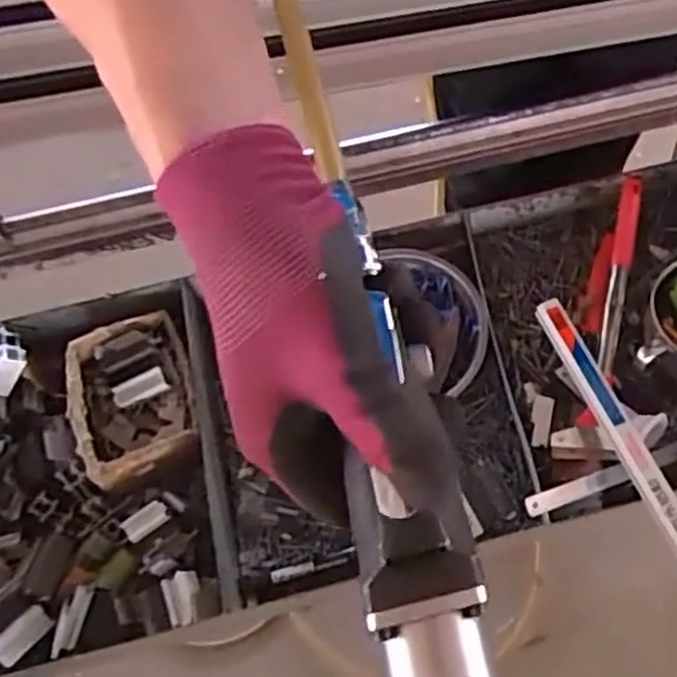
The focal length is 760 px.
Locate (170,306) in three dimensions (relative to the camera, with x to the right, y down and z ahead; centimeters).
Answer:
(-18.7, -3.5, 96.9)

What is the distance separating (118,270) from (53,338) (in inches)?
4.42

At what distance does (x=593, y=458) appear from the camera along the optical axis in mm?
811

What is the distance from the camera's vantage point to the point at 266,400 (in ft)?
0.978

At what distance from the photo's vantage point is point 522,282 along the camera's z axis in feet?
3.119

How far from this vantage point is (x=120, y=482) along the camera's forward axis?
897 mm

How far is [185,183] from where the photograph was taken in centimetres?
30.8

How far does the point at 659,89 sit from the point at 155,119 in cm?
67.5

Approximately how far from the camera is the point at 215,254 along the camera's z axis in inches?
12.64

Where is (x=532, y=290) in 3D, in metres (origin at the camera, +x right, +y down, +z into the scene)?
(0.254, -0.061, 0.946)

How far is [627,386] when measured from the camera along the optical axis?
859mm

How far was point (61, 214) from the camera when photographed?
888 mm

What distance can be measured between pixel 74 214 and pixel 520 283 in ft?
1.683

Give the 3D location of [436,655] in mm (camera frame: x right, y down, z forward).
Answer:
(38, 118, 275)

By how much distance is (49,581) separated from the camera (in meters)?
0.904
